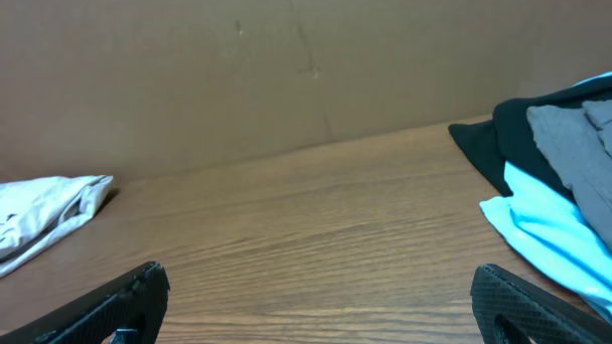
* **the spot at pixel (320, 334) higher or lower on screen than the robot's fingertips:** lower
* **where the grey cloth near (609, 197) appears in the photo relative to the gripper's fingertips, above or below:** above
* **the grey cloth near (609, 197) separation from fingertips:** 33.4 centimeters
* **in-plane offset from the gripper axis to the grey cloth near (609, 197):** 26.5 centimeters to the right; 8.2 centimeters down
